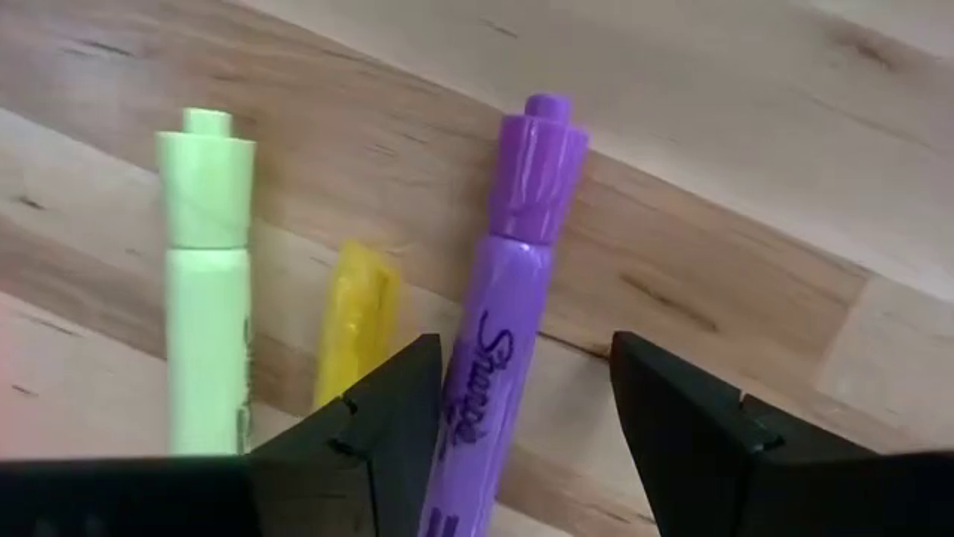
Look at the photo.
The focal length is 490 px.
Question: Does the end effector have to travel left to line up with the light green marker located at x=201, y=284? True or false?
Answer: True.

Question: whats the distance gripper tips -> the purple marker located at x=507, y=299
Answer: ~18mm.

